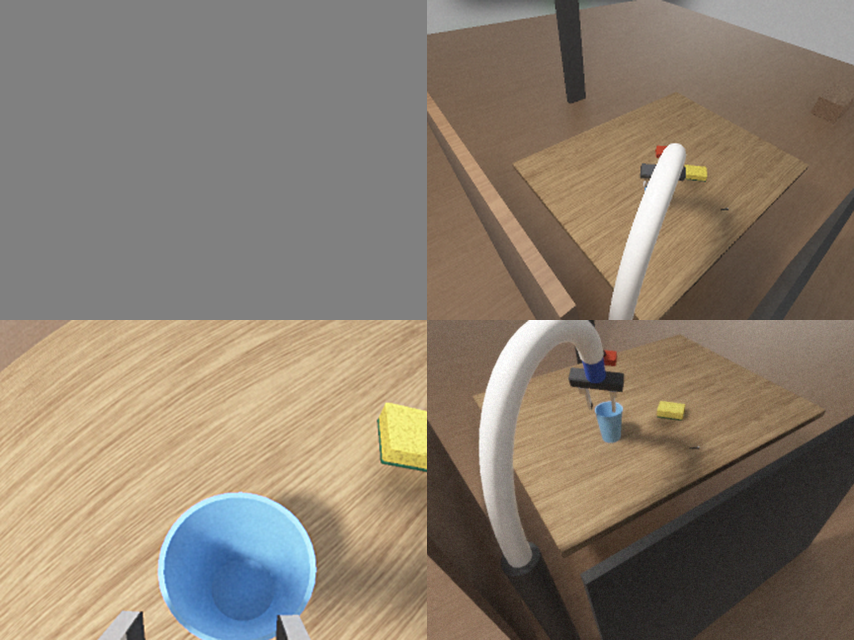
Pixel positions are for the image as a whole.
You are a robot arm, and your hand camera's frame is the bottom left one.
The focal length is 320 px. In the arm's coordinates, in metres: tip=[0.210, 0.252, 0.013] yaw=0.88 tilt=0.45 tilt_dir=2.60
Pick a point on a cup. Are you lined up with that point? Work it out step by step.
Cup: pixel (236, 569)
Where the gripper would land: (221, 630)
Gap right in the image ≈ 0.005 m
Gap up in the image ≈ 0.052 m
Image right, in the arm's axes = (cos(yaw), sin(yaw)) = (cos(0.88), sin(0.88)) = (0.637, 0.771)
Image up, in the arm's axes = (-sin(yaw), cos(yaw)) = (-0.771, 0.637)
Move = gap right × image right + gap up × image up = 0.005 × (0.637, 0.771) + 0.052 × (-0.771, 0.637) = (-0.037, 0.037) m
Target = tip + move = (0.210, 0.252) + (-0.037, 0.037) = (0.173, 0.289) m
Length of the move = √((-0.037)² + 0.037²) = 0.052 m
Lined up (within 0.02 m)? 0.052 ≥ 0.02, so no
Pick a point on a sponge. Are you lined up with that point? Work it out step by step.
Sponge: pixel (420, 441)
Where the gripper would land: (221, 630)
Gap right in the image ≈ 0.193 m
Gap up in the image ≈ 0.171 m
Image right, in the arm's axes = (cos(yaw), sin(yaw)) = (cos(0.88), sin(0.88)) = (0.637, 0.771)
Image up, in the arm's axes = (-sin(yaw), cos(yaw)) = (-0.771, 0.637)
Move = gap right × image right + gap up × image up = 0.193 × (0.637, 0.771) + 0.171 × (-0.771, 0.637) = (-0.009, 0.258) m
Target = tip + move = (0.210, 0.252) + (-0.009, 0.258) = (0.201, 0.510) m
Length of the move = √((-0.009)² + 0.258²) = 0.258 m
Lined up (within 0.02 m)? 0.258 ≥ 0.02, so no
